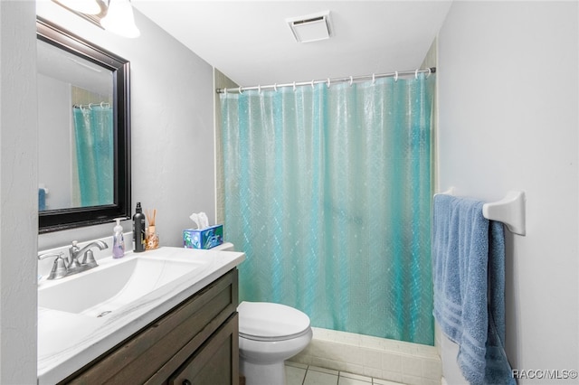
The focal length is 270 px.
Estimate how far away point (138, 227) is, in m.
1.297
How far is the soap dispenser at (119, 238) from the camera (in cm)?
121.6
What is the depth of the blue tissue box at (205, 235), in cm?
158.7
